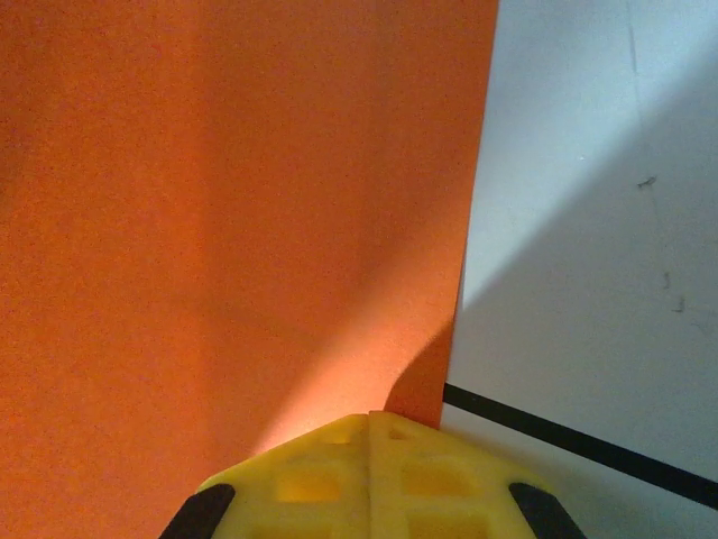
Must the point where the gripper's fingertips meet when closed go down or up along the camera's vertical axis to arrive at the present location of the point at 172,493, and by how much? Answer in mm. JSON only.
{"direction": "down", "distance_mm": 38}

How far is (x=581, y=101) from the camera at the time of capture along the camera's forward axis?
0.06m

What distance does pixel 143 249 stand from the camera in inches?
5.24

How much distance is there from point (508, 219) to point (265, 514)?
56 millimetres

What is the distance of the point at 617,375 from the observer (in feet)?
0.22

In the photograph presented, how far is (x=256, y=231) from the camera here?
10.6 centimetres

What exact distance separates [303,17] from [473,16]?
3.6 cm

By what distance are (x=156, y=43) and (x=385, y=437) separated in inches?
4.43

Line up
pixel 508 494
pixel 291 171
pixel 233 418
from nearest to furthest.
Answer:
1. pixel 508 494
2. pixel 291 171
3. pixel 233 418

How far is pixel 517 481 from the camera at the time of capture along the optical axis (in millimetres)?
64

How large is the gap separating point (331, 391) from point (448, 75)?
6.9 cm

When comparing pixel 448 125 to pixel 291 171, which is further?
pixel 291 171

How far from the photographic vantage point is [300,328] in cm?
10.3

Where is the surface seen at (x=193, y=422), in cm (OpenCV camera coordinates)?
(-5.0, 4.5, 13.4)

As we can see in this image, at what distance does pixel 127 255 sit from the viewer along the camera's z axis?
0.14 m

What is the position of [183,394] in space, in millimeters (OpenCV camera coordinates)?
(-53, 37, 134)

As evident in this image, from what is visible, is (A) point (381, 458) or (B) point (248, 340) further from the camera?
(B) point (248, 340)

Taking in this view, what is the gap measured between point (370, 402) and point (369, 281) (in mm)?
26

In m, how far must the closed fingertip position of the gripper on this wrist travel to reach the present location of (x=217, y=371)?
0.05

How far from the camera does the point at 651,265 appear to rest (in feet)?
0.20

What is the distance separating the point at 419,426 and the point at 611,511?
0.108ft

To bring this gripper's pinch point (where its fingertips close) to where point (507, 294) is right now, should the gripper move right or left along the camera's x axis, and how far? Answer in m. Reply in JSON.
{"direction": "right", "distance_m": 0.023}

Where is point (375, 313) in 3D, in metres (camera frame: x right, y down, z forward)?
(0.003, 0.008, 0.090)

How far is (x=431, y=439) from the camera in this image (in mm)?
77

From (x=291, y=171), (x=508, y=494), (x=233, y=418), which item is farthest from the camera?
(x=233, y=418)

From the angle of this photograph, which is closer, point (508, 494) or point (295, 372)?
point (508, 494)

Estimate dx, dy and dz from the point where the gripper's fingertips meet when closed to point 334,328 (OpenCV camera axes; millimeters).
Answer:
(-7, -23, 4)
